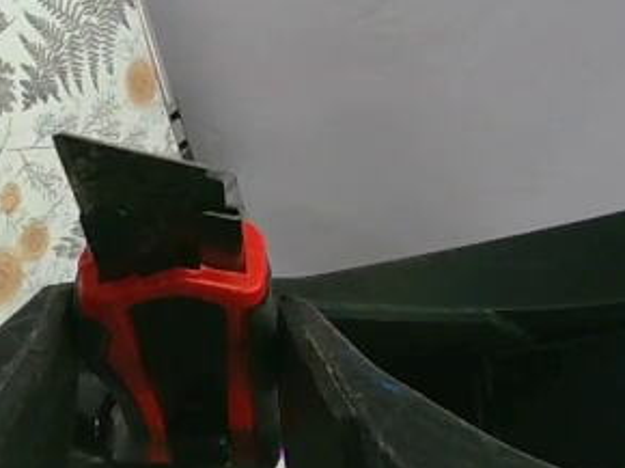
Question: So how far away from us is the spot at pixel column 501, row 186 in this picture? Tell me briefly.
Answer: 69.8 centimetres.

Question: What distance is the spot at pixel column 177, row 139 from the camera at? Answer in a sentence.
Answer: The spot at pixel column 177, row 139 sits about 76.4 centimetres away.

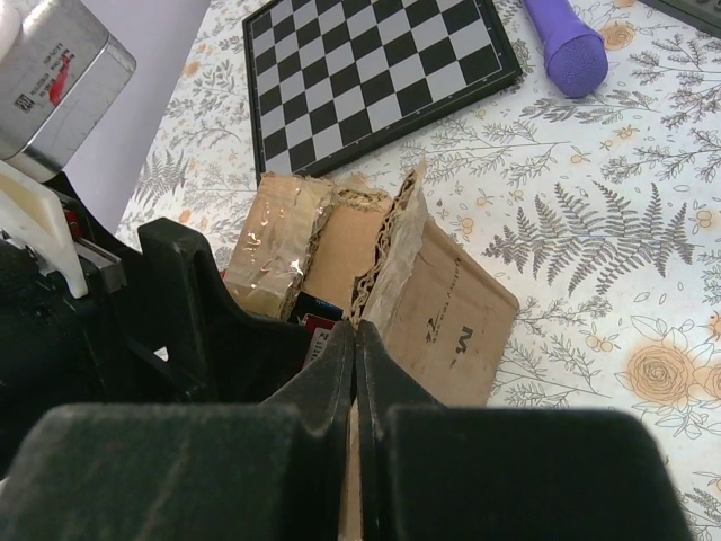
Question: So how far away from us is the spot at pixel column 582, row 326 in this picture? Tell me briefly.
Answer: 34.9 centimetres.

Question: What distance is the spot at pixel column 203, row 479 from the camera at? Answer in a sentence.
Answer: The spot at pixel column 203, row 479 sits about 3.0 centimetres away.

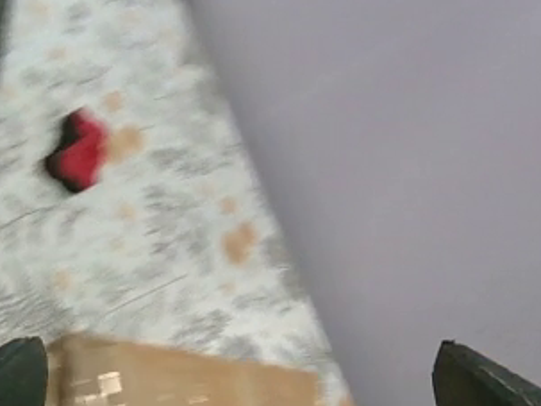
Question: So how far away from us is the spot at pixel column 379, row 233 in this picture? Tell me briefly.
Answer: 83.8 centimetres.

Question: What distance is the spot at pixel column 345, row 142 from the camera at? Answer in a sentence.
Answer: The spot at pixel column 345, row 142 sits about 84.8 centimetres away.

